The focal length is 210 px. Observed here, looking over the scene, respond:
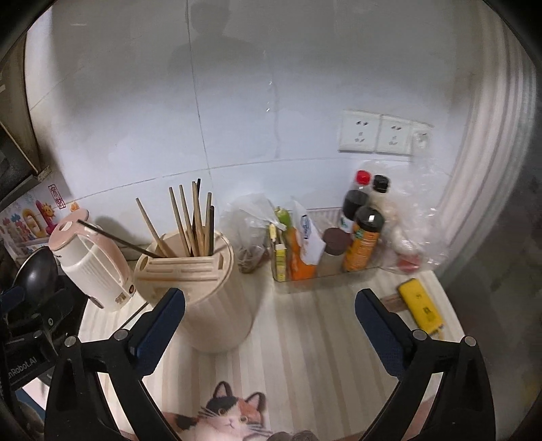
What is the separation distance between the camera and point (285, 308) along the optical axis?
37.7cm

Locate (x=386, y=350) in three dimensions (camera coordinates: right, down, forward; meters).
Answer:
(0.052, 0.054, 0.072)

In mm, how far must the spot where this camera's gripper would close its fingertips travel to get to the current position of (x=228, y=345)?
231

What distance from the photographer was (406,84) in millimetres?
253

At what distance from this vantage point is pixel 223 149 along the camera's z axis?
0.327m

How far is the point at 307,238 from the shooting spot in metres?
0.337

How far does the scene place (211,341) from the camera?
260 millimetres

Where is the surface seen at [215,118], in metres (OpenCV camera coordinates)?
(-0.086, -0.175, 0.288)

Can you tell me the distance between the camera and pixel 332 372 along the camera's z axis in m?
0.281

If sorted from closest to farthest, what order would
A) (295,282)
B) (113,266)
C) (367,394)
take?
(367,394) → (113,266) → (295,282)

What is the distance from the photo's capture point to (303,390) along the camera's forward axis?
0.261 m

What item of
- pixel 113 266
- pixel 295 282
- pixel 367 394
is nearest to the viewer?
pixel 367 394

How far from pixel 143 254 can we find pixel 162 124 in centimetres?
20.9

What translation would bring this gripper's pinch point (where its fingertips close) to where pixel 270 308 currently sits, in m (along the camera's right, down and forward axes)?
(-0.001, 0.113, 0.249)

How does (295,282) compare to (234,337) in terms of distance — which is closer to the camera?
(234,337)

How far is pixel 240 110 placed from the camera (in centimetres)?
28.5

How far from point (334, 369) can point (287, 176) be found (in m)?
0.357

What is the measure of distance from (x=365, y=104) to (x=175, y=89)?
313 mm

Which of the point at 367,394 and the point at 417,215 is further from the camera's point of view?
the point at 417,215

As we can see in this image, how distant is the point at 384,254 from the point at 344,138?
239mm

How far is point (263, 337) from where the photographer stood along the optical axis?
13.28 inches

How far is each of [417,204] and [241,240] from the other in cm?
38.2

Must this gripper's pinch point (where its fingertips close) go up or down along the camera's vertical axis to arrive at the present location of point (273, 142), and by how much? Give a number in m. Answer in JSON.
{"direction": "up", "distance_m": 0.182}

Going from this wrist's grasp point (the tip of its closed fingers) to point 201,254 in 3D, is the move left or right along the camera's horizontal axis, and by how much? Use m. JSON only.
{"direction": "left", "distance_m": 0.091}

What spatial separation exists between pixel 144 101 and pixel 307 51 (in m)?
0.263

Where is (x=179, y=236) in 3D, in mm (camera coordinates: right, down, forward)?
(-126, 9, 271)

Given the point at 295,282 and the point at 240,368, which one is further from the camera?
the point at 295,282
